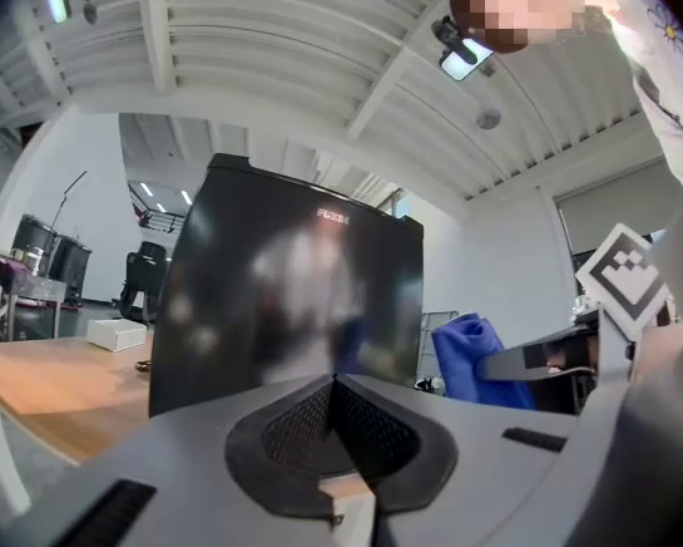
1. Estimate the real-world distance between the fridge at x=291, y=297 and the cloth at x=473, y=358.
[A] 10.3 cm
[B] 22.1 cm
[B] 22.1 cm
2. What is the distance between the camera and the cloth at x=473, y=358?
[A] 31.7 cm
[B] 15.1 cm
[B] 15.1 cm
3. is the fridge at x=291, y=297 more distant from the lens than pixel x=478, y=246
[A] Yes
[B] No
[B] No
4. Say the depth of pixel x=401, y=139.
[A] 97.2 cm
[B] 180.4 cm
[B] 180.4 cm
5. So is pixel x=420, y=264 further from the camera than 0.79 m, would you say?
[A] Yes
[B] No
[B] No
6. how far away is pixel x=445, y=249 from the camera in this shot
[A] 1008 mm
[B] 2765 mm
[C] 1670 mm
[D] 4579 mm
[B] 2765 mm
